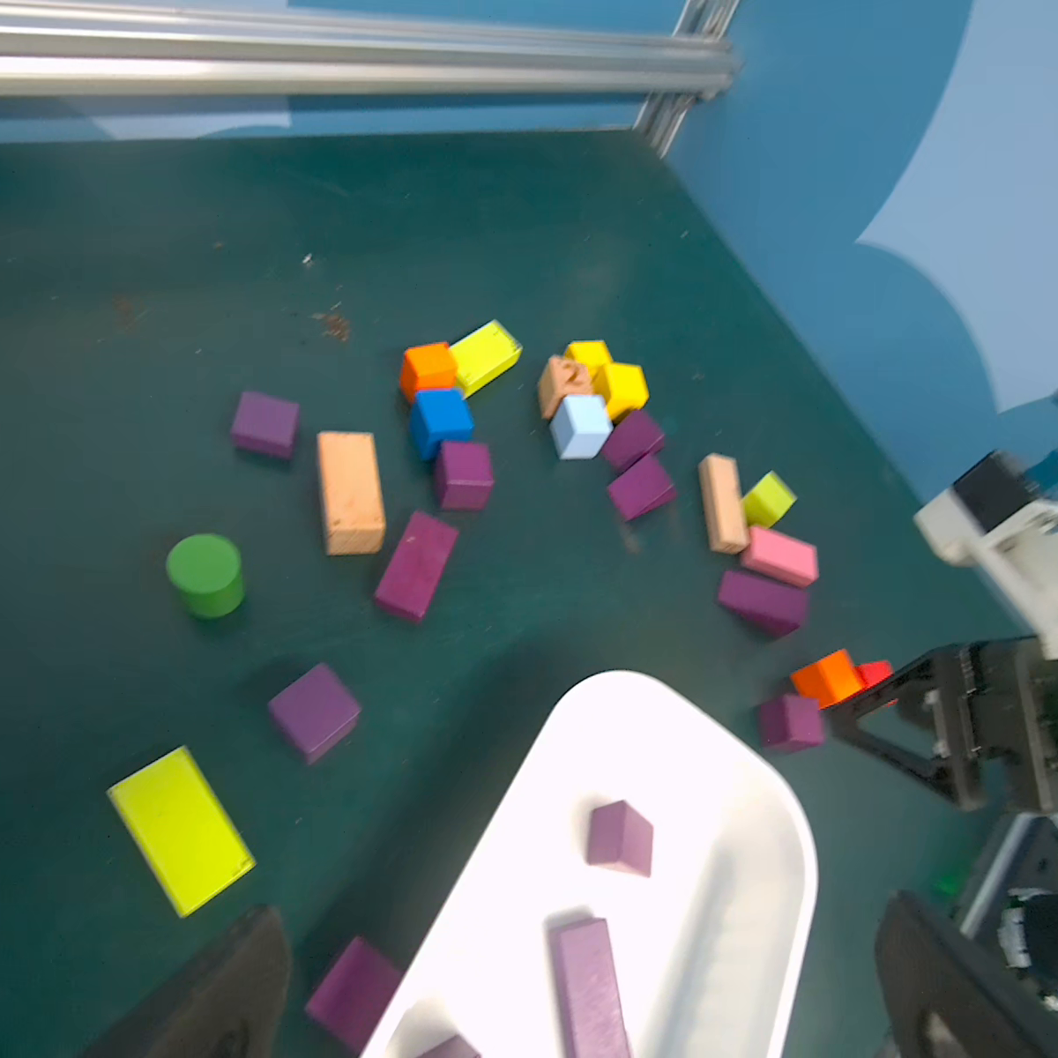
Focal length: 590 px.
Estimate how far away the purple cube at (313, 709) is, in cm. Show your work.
Actual size ≈ 3.3 cm
Opposite edges: (292, 682), (338, 740)
Apparent size = sqrt((338 - 292)^2 + (740 - 682)^2) = 74 px
Depth = focal length * actual size / apparent size = 590 * 3.3 / 74 = 26.3 cm
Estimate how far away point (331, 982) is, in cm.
23.9
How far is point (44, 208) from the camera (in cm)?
34.5
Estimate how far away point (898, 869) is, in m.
0.411
